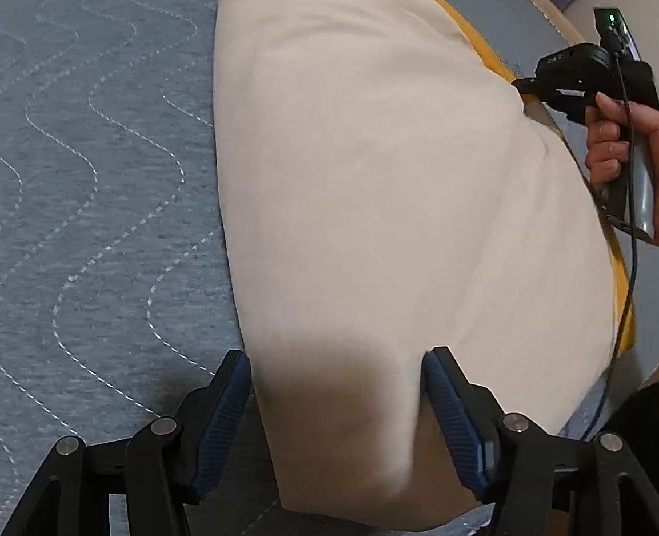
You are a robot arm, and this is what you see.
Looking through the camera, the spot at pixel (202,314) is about 16.0 cm away.
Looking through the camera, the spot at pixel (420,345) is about 13.2 cm away.
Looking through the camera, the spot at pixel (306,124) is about 15.0 cm away.
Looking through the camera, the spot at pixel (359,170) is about 14.8 cm away.
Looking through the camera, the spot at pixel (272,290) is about 14.0 cm away.
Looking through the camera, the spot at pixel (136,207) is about 16.5 cm away.
